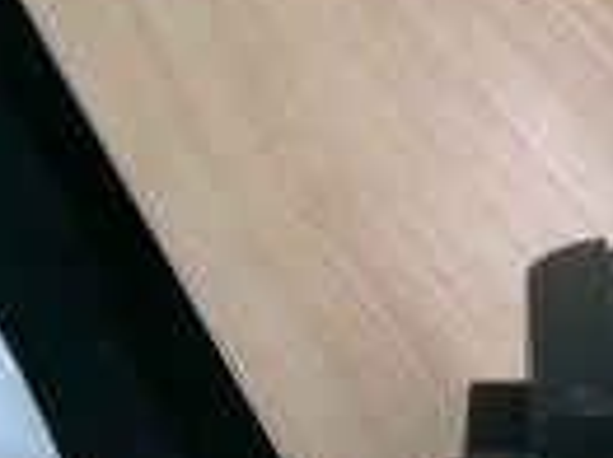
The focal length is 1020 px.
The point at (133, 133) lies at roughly 19.5 cm from the camera.
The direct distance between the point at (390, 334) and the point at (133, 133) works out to 6.5 cm.
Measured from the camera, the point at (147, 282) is 25.6 cm away.
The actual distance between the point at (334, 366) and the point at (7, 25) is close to 18.6 cm.
